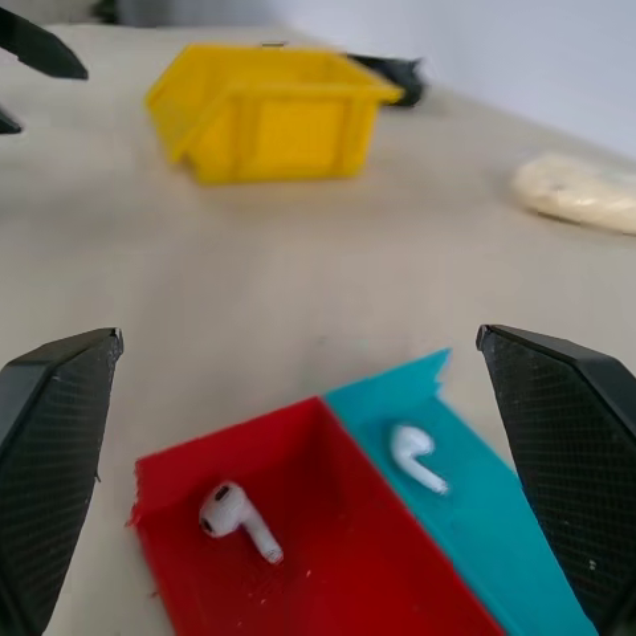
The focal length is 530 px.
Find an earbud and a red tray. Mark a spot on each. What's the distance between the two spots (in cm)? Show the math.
Earbud: at (411, 443), depth ≈ 21.4 cm
Red tray: at (365, 549), depth ≈ 19.0 cm
Gap in the image plane ≈ 4.0 cm
Depth gap = 21.4 - 19.0 = 2.4 cm
Distance = √(gap in the image plane² + depth gap²) = √(4.0² + 2.4²) = 4.7 cm
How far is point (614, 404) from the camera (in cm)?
6.6
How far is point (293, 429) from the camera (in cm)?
20.2
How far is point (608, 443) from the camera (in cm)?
6.6
